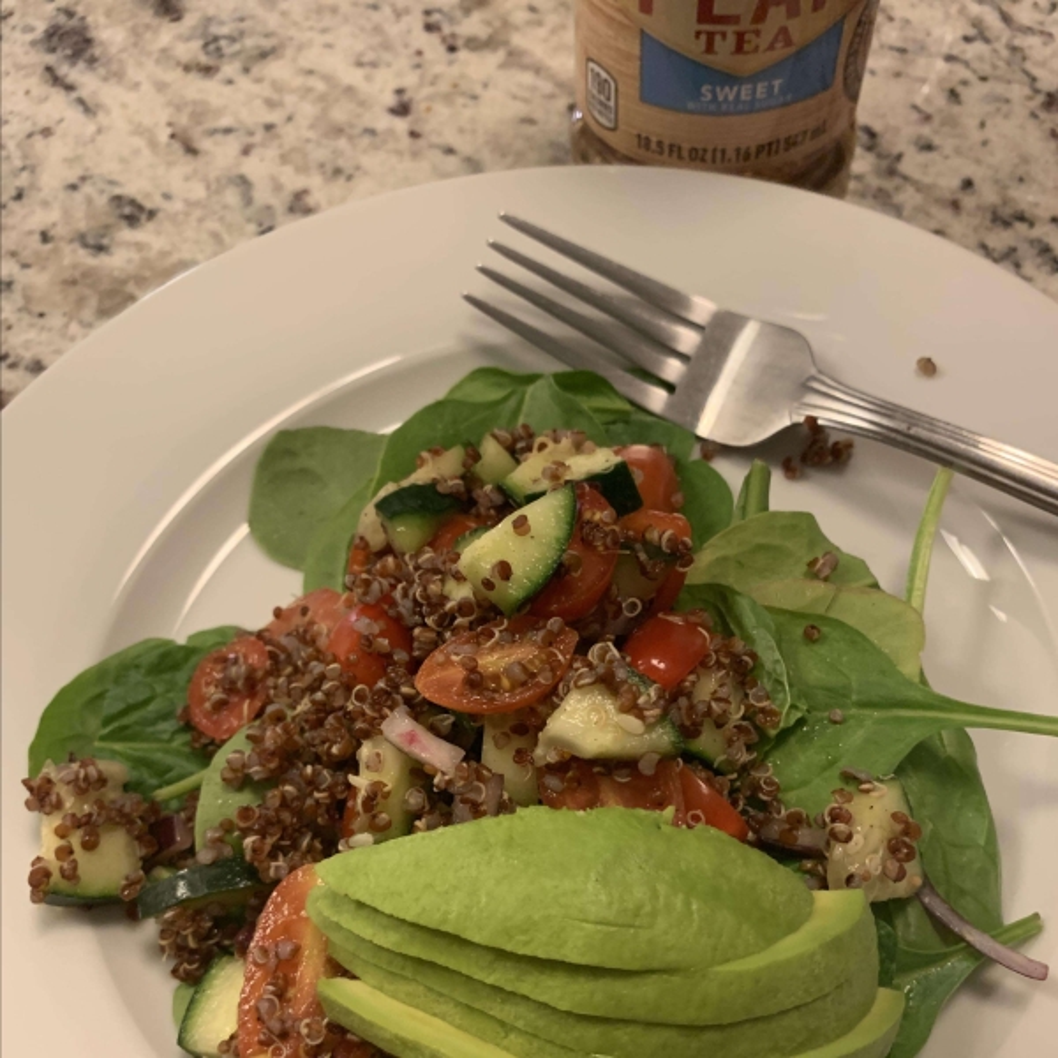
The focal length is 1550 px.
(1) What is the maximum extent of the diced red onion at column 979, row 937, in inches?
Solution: Estimated 1.1in.
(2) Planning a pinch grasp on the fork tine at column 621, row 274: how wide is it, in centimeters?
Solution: Probably around 0.4cm.
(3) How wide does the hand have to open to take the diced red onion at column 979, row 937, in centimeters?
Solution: Roughly 0.4cm.
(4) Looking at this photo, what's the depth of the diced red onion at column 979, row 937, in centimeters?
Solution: 27.2cm or so.
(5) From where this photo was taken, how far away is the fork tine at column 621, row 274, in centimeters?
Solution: Around 33.9cm.
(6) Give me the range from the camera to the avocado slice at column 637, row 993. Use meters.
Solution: Close to 0.243m.
